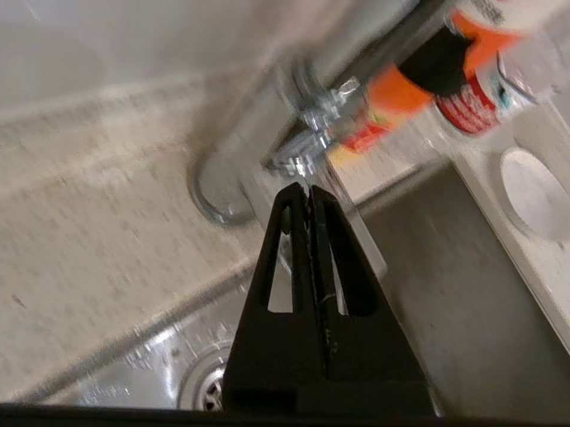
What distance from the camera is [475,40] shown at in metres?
0.181

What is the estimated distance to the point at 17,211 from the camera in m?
0.175

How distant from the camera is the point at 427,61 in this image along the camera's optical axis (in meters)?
0.194

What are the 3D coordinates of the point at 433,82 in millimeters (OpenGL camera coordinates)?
(77, 69, -203)

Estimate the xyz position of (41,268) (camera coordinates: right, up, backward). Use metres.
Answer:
(-0.113, -0.026, -0.172)

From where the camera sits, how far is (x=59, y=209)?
18.4cm

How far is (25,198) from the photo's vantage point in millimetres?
178

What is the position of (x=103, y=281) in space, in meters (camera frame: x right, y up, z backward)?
(-0.090, -0.033, -0.184)

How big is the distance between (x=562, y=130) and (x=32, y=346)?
0.500 m

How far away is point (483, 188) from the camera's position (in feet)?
1.250

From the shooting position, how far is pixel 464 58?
0.190 metres

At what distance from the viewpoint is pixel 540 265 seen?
0.376 metres

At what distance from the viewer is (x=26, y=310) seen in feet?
0.540
